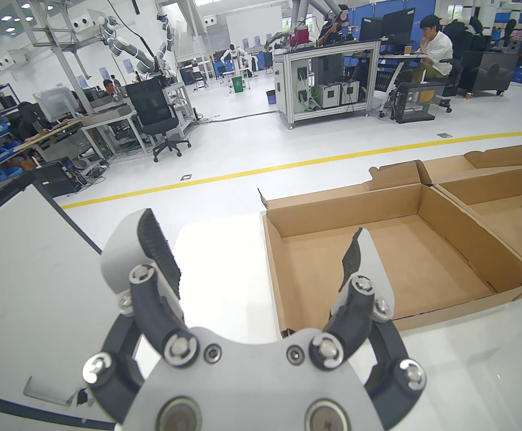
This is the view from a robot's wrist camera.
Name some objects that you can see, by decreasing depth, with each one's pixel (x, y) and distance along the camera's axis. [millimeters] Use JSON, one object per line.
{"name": "green trash bin", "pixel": [237, 81], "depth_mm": 5222}
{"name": "whiteboard", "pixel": [248, 24], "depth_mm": 4607}
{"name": "blue trash bin", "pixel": [270, 94], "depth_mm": 3947}
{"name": "black office chair", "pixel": [155, 116], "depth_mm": 2756}
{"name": "black computer tower", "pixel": [56, 177], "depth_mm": 2627}
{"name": "black armchair", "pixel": [451, 83], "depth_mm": 2604}
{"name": "black computer monitor", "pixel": [371, 29], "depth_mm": 2439}
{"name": "white desk", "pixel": [402, 58], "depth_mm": 2203}
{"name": "black computer monitor", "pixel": [397, 26], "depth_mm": 2067}
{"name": "brown cardboard box", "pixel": [441, 262], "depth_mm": 300}

